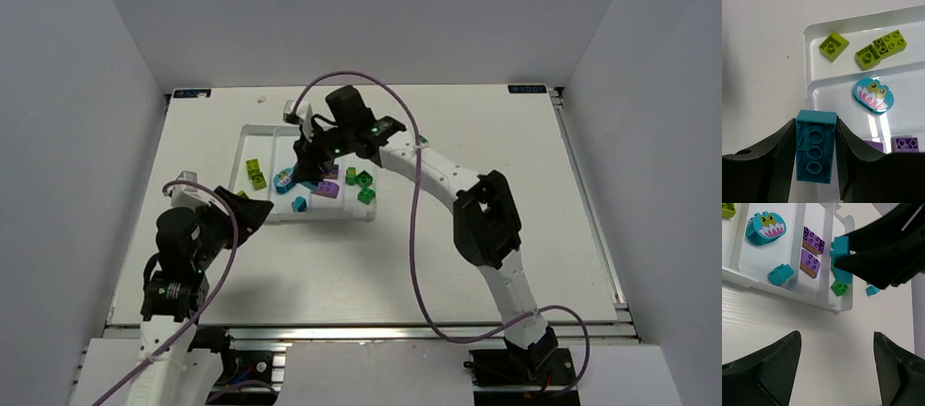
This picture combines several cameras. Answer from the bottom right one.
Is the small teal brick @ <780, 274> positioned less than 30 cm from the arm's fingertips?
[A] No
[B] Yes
[B] Yes
